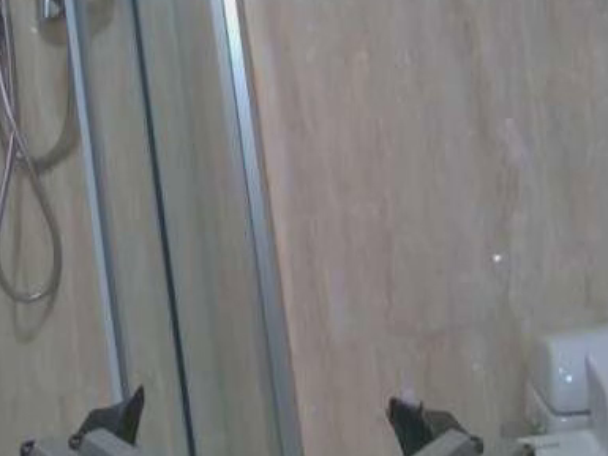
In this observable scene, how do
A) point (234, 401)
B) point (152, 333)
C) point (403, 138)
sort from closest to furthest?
point (152, 333), point (234, 401), point (403, 138)

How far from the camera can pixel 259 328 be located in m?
0.845

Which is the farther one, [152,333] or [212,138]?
[212,138]

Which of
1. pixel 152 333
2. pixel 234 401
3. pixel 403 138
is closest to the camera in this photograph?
pixel 152 333

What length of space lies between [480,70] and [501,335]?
12.49 inches

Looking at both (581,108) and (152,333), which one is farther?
(581,108)

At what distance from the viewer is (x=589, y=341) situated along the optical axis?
0.666 m

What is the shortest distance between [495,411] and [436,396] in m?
0.092

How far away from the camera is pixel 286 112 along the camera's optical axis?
0.910 m

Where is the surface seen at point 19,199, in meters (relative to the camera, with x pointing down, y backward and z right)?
(-0.042, -0.953, -0.556)

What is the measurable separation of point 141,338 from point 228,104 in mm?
478

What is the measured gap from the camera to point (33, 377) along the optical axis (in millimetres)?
954

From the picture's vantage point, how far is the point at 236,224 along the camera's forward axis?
2.732 feet

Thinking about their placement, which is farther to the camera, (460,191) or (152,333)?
(460,191)

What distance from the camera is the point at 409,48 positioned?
0.883 m

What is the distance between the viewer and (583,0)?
2.739 feet

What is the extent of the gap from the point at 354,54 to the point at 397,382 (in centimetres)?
41.7

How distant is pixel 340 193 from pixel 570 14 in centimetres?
40.2

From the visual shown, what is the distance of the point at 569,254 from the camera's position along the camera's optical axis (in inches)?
32.94

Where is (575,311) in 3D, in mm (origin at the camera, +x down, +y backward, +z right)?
(98, -837, 415)

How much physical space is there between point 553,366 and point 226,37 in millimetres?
624

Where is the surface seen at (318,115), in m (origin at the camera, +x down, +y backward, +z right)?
(-0.144, -0.900, 0.021)

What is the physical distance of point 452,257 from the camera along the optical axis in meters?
0.848
